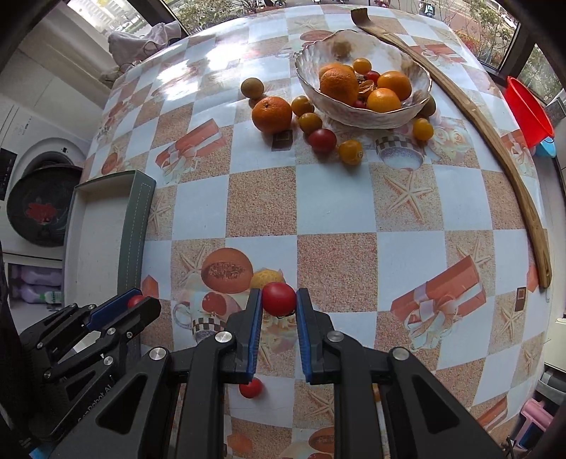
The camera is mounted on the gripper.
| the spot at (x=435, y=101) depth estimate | 15.9 cm. |
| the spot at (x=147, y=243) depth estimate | 22.2 cm. |
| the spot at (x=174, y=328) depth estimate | 19.9 cm. |
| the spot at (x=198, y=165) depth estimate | 21.7 cm. |
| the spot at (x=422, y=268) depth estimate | 15.0 cm. |
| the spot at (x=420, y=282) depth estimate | 14.9 cm. |
